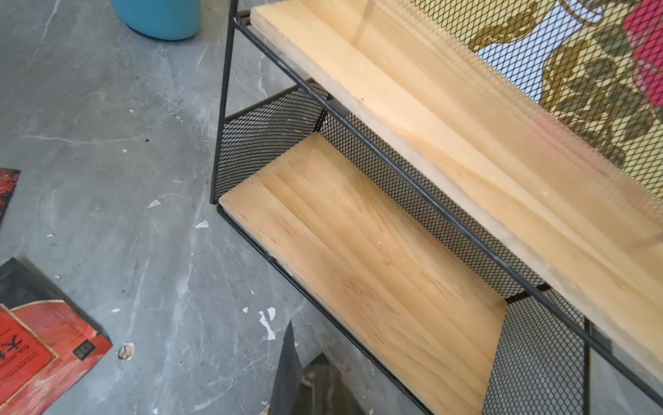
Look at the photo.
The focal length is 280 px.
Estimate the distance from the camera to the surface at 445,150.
0.146 meters.
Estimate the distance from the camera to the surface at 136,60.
0.317 meters.
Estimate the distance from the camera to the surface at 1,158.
0.211 meters.
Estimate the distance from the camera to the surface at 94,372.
0.169 meters.
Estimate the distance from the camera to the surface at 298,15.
0.160 meters.
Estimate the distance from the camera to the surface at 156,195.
0.246 meters.
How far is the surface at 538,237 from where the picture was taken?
0.136 meters.
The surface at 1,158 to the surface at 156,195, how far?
0.114 meters.
